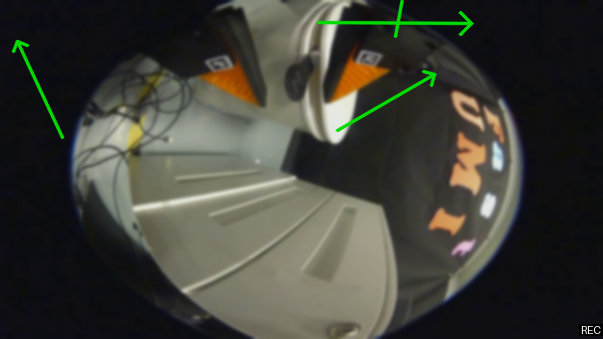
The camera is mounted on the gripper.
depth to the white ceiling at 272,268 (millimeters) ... 112
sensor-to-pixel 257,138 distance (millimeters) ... 768
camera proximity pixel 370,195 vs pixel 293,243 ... pixel 293,243
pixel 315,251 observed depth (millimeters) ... 155
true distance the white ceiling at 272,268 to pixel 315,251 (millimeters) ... 60
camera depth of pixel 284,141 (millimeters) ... 1003
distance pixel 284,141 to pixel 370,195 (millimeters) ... 681
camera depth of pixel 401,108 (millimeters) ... 781
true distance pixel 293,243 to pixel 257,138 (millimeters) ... 705
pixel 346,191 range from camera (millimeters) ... 942
